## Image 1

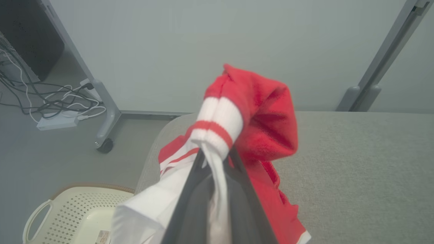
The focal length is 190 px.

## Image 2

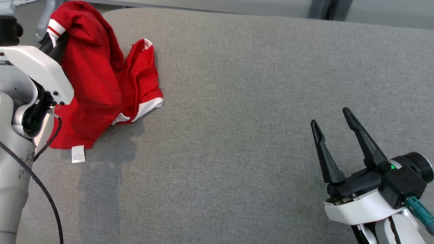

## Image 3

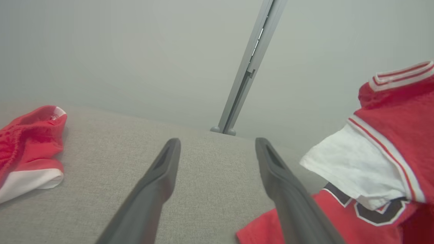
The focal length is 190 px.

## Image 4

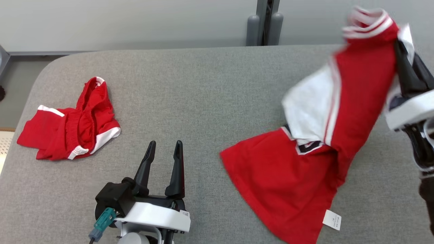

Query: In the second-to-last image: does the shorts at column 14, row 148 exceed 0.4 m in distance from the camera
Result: Nope.
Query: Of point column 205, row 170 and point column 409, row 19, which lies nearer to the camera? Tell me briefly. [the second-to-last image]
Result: Point column 205, row 170, it seems.
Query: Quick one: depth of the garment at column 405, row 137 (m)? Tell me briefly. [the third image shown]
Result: About 0.215 m from the camera.
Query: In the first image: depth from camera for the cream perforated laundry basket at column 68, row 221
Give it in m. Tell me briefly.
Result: Estimated at 0.580 m.
